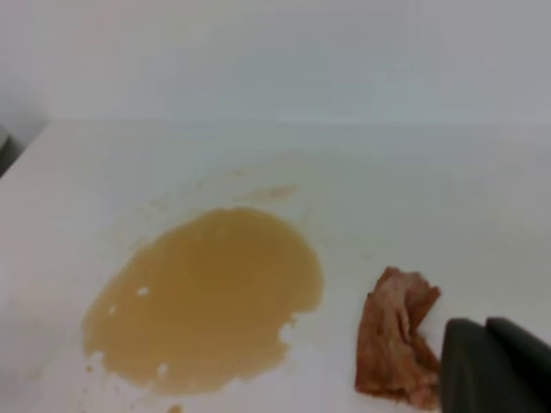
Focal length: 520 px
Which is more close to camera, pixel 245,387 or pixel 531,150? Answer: Pixel 245,387.
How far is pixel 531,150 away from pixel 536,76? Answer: 0.071 m.
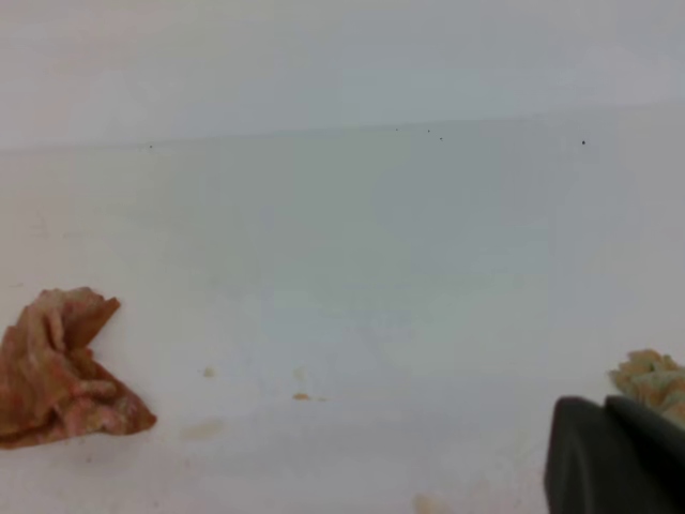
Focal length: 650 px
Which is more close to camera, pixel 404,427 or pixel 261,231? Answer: Pixel 404,427.
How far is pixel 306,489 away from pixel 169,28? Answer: 0.380 m.
